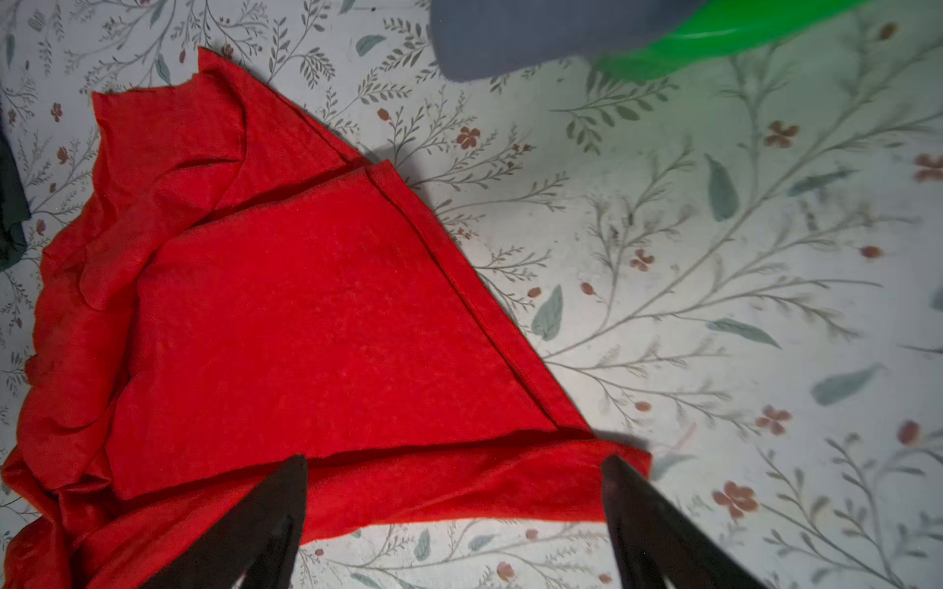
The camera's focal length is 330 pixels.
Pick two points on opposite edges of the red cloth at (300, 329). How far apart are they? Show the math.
Real size ≈ 31.8 cm
Endpoints: (265, 87), (330, 536)
Size in pixels = √((330 − 265)² + (536 − 87)²) = 454 px
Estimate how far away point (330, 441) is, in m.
0.25
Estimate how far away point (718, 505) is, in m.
0.18
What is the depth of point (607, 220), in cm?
19.5
